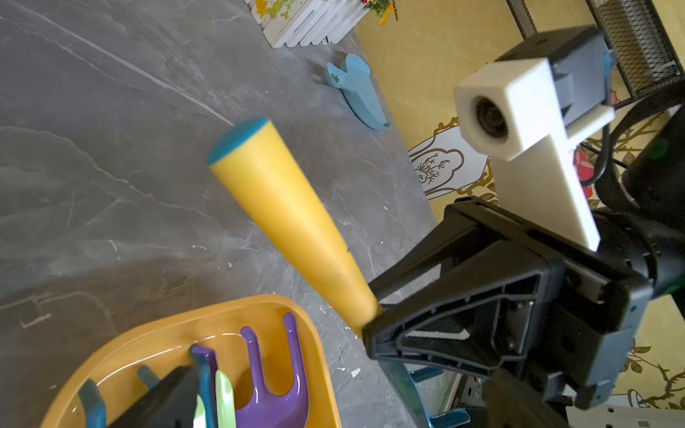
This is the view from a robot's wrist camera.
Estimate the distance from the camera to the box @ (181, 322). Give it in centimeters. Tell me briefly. Around 17 centimeters.
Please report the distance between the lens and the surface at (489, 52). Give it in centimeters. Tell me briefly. About 61 centimeters.
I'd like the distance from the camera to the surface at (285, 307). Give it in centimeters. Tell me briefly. 23 centimeters or so.
